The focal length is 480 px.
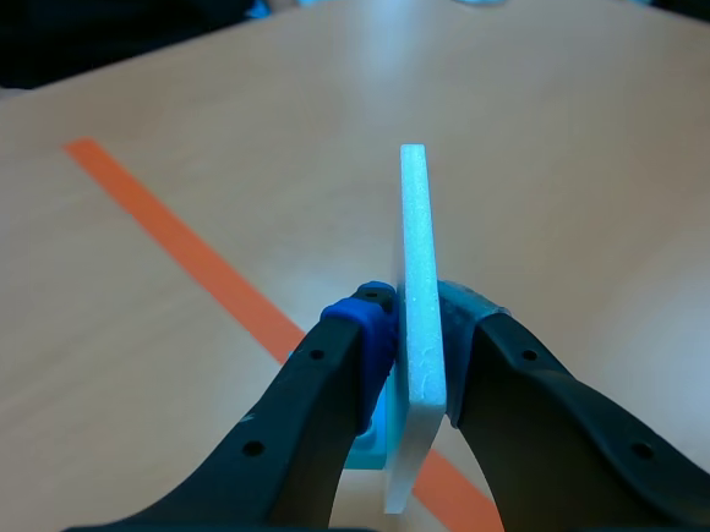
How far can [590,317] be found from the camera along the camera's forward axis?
246mm

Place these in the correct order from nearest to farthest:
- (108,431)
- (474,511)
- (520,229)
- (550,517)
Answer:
(550,517), (474,511), (108,431), (520,229)

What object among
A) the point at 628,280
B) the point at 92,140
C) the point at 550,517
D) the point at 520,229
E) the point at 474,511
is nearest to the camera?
the point at 550,517

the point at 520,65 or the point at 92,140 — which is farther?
the point at 520,65

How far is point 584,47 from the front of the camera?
47.4cm

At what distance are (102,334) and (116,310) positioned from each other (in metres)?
0.016

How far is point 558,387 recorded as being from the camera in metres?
0.075

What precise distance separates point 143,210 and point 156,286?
0.066m

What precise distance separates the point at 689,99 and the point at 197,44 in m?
0.446

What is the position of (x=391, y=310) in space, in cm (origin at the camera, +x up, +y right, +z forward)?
(-1.0, 0.9, 11.3)

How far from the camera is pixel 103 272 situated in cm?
26.8

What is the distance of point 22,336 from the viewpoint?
0.786 feet

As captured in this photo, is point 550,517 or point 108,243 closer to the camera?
point 550,517

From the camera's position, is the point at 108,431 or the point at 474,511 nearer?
the point at 474,511

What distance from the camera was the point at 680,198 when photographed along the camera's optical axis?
315 millimetres

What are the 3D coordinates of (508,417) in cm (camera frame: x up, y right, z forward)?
(-2.8, 2.8, 8.6)

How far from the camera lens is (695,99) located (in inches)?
16.00

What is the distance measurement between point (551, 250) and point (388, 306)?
0.200 metres

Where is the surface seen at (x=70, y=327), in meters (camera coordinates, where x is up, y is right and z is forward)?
(-0.031, -0.143, 0.243)

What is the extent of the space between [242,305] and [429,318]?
175 millimetres

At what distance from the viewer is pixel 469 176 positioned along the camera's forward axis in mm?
327

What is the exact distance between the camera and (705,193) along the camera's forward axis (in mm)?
318

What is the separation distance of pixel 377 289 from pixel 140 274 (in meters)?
0.191
